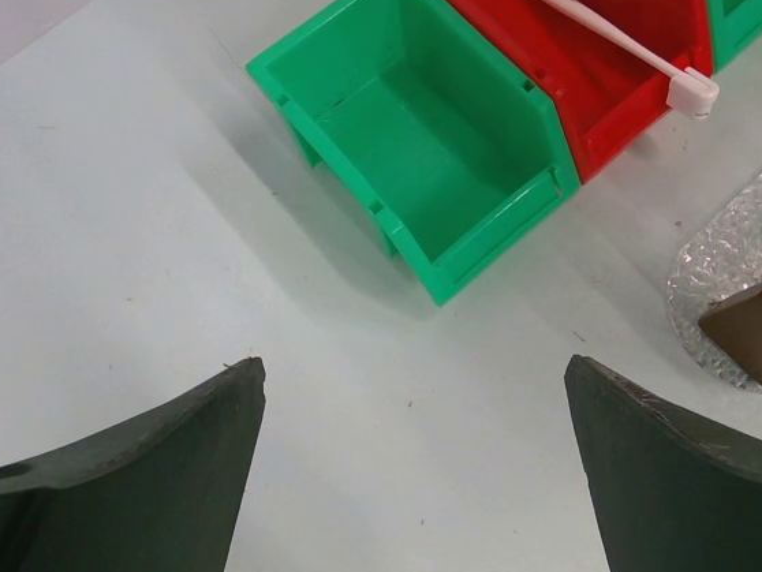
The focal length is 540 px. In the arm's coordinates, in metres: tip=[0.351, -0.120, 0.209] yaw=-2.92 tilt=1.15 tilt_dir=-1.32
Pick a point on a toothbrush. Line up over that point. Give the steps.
Toothbrush: pixel (693, 96)
Where the gripper would land: (443, 411)
Gap right in the image: about 0.157 m
Gap up in the image: about 0.180 m
Image right, in the arm's axes = (cos(yaw), sin(yaw)) = (cos(-2.92), sin(-2.92)) = (-0.976, -0.220)
Image up, in the arm's axes = (-sin(yaw), cos(yaw)) = (0.220, -0.976)
Move = gap right * image right + gap up * image up = 0.157 * (-0.976, -0.220) + 0.180 * (0.220, -0.976) = (-0.114, -0.210) m
Target = tip + move = (0.351, -0.120) + (-0.114, -0.210) = (0.237, -0.330) m
Length of the move = sqrt((-0.114)^2 + (-0.210)^2) = 0.239 m
Lined up before moving (within 0.02 m)? 0.239 >= 0.02, so no
